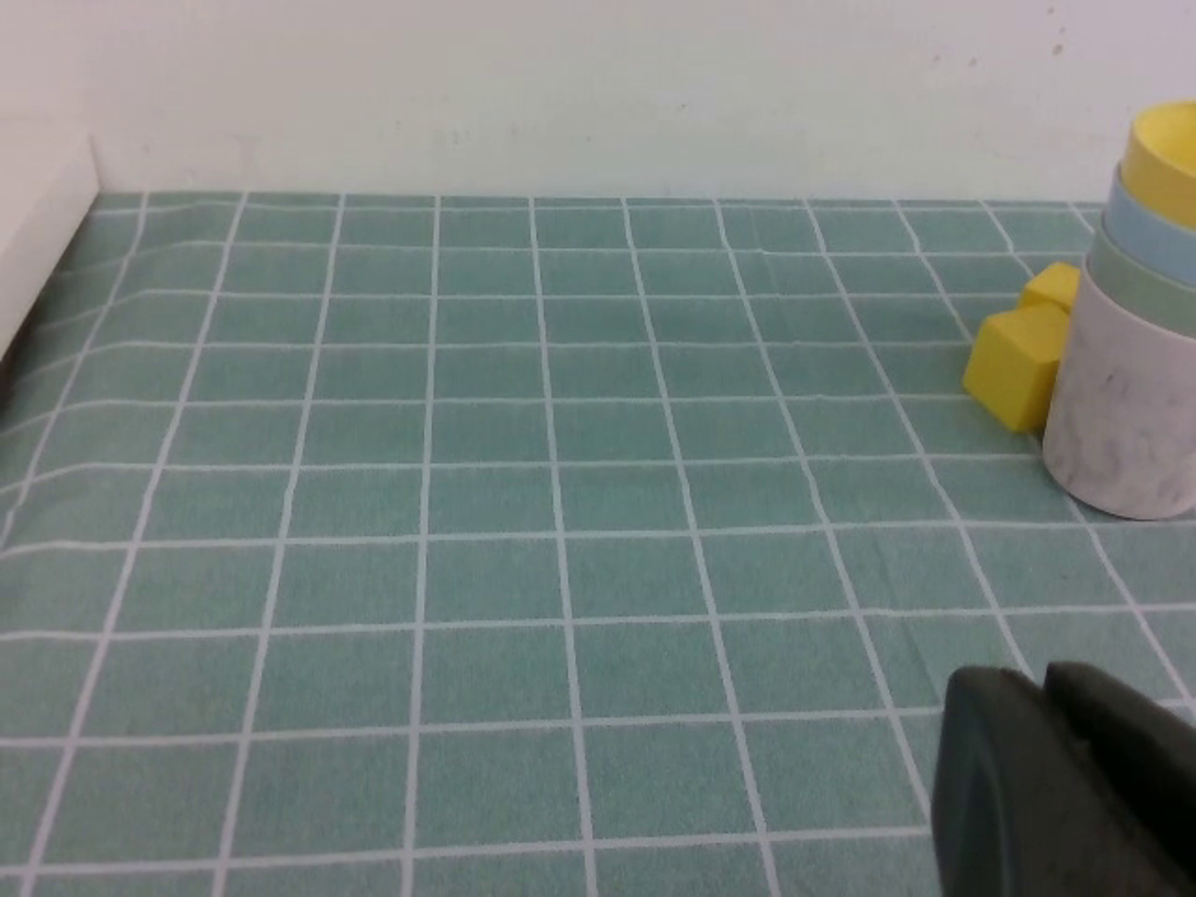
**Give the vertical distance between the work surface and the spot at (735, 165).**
1.8 cm

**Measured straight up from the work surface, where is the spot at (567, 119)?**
4.2 cm

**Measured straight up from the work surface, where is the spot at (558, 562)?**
0.0 cm

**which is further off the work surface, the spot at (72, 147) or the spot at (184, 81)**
the spot at (184, 81)

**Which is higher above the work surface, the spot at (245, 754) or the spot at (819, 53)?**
the spot at (819, 53)

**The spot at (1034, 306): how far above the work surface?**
3.8 cm

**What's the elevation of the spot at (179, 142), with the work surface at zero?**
2.4 cm

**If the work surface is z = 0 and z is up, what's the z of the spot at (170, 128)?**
3.2 cm

